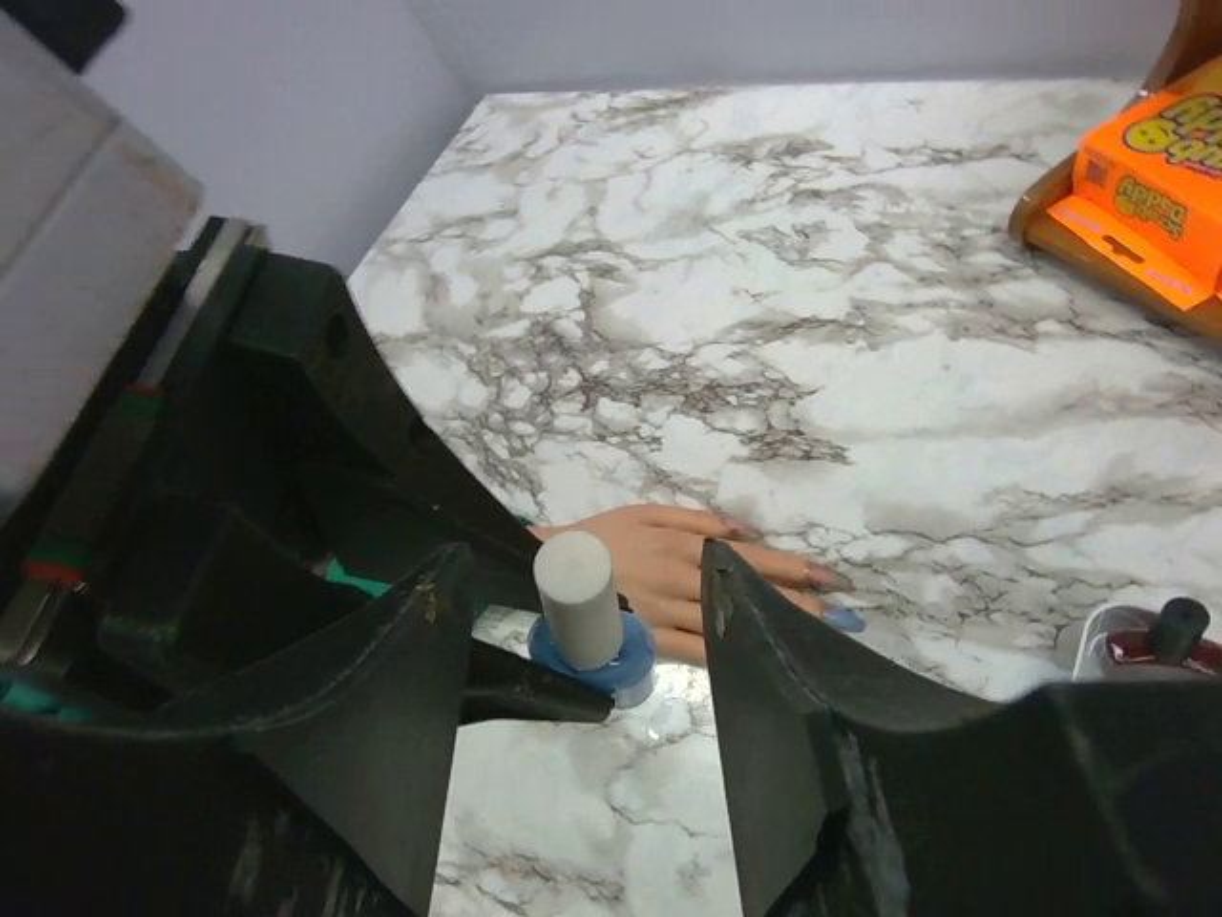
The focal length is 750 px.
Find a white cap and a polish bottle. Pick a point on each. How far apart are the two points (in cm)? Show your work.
White cap: at (575, 581), depth ≈ 13.8 cm
Polish bottle: at (583, 635), depth ≈ 15.3 cm
Difference in the image plane ≈ 1.3 cm
Depth difference = 15.3 - 13.8 = 1.5 cm
Total distance = √(difference in the image plane² + depth difference²) = √(1.3² + 1.5²) = 2.0 cm
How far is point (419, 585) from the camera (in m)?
0.123
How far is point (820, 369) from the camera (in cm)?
47.5
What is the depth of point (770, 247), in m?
0.544
